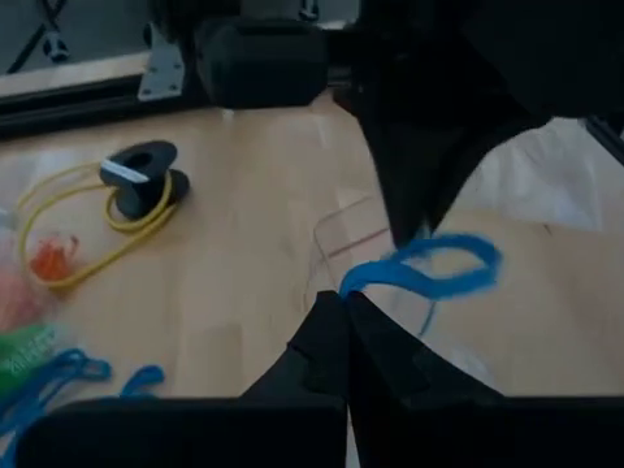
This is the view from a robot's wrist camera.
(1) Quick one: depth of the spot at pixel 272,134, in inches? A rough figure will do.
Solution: It's 17 in away.
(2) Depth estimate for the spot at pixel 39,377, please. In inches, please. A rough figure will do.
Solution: That's 10 in.
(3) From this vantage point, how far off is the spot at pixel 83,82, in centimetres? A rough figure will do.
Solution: The spot at pixel 83,82 sits about 56 cm away.
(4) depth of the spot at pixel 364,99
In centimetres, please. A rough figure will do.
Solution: Somewhere near 16 cm.
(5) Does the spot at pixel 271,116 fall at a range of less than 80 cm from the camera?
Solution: Yes
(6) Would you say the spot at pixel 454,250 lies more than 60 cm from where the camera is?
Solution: No
